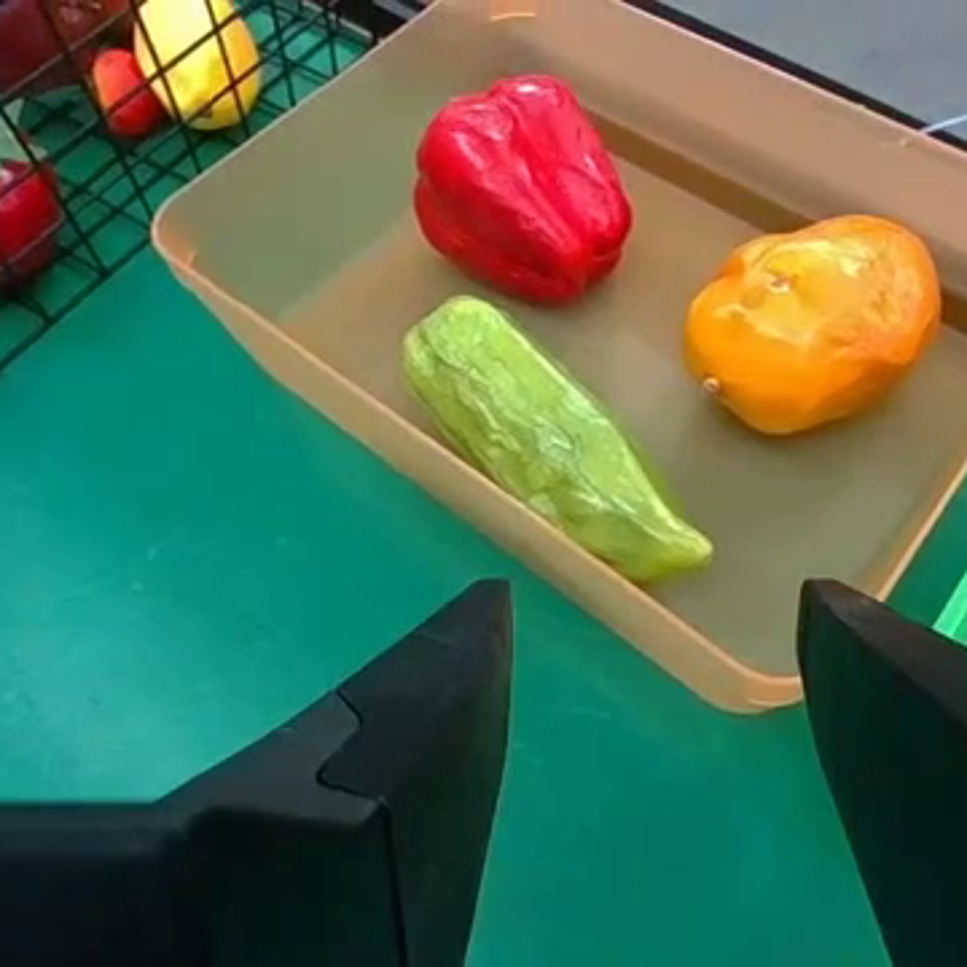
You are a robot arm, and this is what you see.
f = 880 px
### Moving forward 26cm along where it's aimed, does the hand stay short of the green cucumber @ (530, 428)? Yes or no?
no

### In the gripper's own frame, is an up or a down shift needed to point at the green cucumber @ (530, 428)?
down

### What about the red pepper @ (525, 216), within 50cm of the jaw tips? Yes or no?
yes

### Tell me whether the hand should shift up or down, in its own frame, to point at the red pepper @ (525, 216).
up

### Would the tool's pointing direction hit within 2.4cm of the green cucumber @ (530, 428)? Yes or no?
no

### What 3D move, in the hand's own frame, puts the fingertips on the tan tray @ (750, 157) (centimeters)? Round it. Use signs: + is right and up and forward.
5, 5, 27

